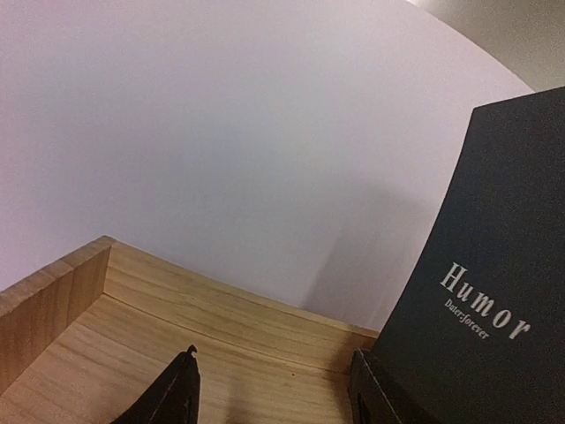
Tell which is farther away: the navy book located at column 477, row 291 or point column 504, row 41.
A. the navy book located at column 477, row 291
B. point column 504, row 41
B.
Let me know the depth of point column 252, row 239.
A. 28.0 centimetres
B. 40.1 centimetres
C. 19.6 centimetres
B.
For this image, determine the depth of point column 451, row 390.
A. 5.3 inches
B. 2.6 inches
A.
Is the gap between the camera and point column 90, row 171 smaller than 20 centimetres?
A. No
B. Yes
A.
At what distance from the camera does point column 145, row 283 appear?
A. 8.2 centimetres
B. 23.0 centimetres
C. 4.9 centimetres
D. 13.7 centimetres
B.
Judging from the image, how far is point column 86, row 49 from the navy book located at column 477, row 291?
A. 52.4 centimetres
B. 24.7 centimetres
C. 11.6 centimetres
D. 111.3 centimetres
A.
